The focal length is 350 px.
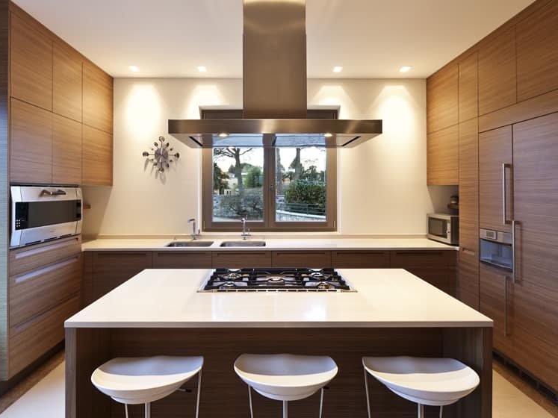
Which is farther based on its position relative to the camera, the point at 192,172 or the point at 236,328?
the point at 192,172

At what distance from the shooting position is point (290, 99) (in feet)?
6.33

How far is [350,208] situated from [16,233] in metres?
3.16

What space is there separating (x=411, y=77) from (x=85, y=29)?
3.32m

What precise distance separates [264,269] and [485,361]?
1.36 metres

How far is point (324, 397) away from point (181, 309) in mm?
908

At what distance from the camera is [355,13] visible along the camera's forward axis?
263cm

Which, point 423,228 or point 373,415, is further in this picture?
point 423,228

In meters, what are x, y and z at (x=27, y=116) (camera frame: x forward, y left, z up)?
(2.59, 1.86, 0.68)

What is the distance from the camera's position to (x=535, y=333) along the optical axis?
2.45 meters

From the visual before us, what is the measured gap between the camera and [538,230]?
2.43 m

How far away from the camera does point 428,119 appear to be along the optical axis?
13.2ft

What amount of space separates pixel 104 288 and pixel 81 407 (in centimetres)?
206

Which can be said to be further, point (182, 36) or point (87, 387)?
point (182, 36)

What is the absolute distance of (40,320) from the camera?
2758 mm

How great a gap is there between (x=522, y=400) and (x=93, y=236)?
4242 mm

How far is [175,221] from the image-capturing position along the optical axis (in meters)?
4.06

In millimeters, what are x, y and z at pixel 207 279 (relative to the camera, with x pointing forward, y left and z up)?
(2169, 444, -438)

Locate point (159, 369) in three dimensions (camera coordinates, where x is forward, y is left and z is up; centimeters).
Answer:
(151, 52, -70)

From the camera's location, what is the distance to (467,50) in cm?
329

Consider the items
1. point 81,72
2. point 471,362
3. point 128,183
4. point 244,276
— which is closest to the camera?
point 471,362

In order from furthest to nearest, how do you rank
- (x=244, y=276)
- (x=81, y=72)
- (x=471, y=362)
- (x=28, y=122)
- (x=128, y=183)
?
1. (x=128, y=183)
2. (x=81, y=72)
3. (x=28, y=122)
4. (x=244, y=276)
5. (x=471, y=362)

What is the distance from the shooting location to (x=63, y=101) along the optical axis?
306cm
